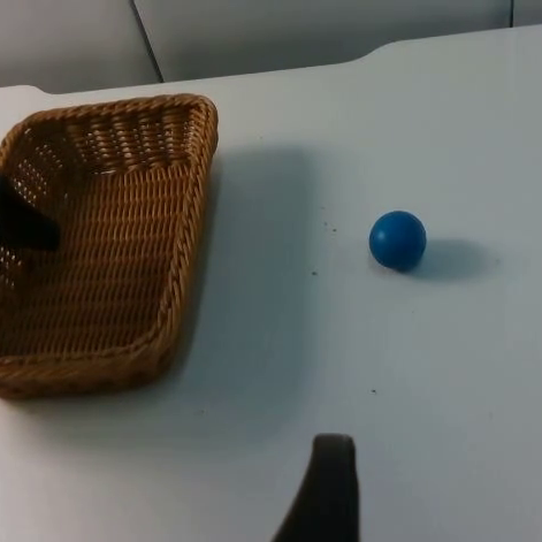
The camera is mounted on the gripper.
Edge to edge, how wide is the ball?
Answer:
41 millimetres
